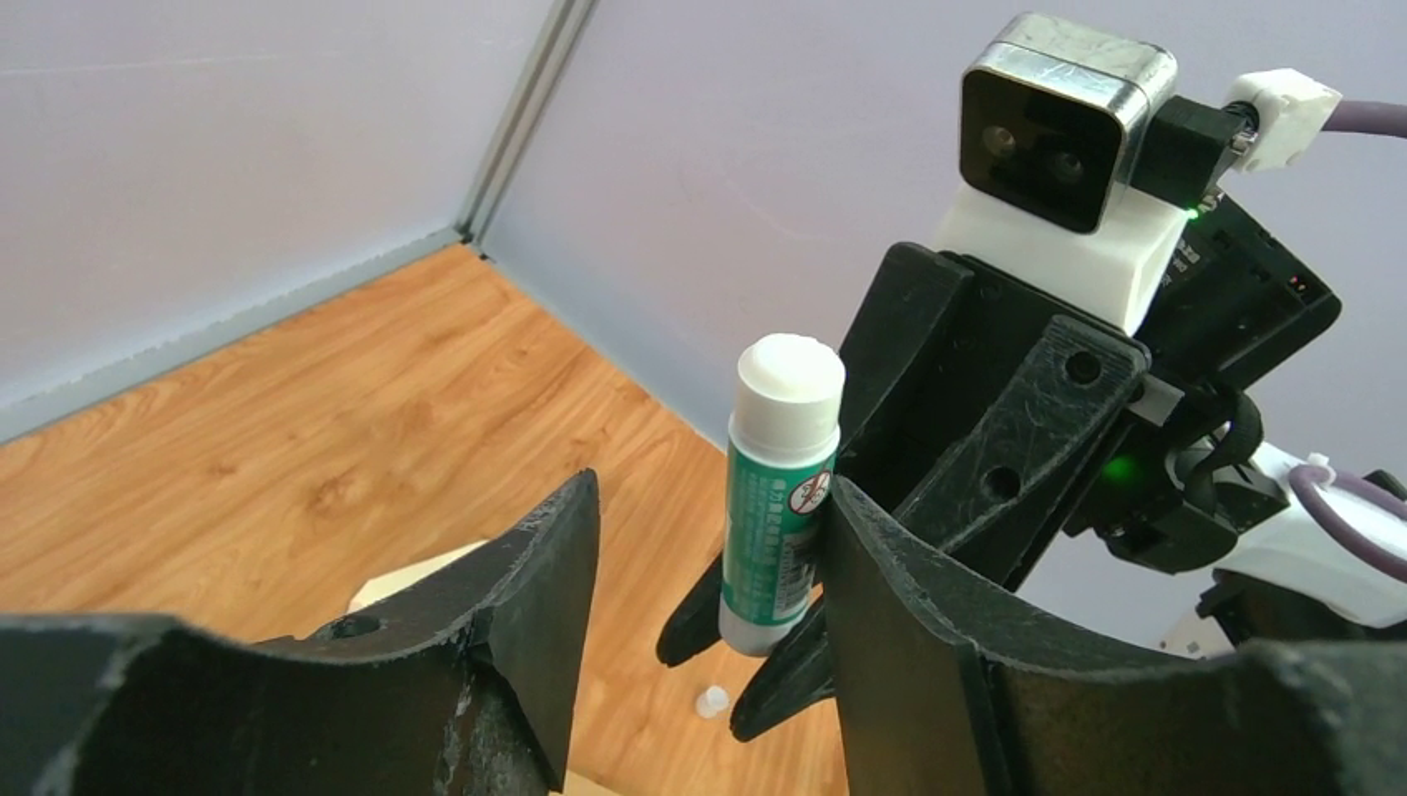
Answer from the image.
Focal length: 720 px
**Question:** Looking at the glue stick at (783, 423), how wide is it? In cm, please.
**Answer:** About 1.7 cm.

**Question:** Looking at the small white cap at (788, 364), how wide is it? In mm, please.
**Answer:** 17 mm, roughly.

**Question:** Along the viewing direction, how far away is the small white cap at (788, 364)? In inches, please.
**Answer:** The small white cap at (788, 364) sits about 4.6 in away.

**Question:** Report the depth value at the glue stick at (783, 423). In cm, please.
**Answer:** The depth is 11.7 cm.

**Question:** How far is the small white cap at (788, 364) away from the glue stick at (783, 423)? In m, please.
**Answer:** 0.010 m or so.

